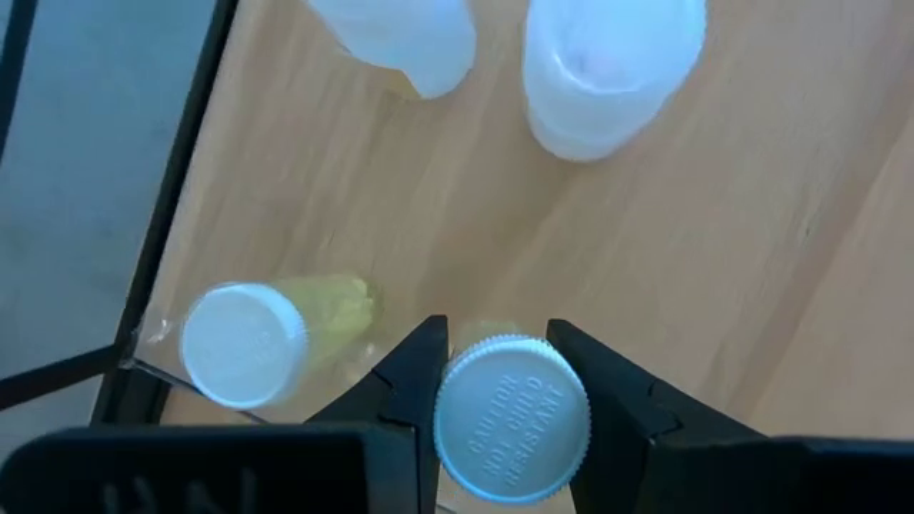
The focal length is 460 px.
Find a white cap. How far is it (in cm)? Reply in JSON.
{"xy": [246, 330], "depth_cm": 9.7}
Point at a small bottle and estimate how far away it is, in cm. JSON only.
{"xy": [610, 49], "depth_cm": 8.4}
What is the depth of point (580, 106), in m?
0.089
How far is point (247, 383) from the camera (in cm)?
9.7
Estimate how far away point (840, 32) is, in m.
0.127
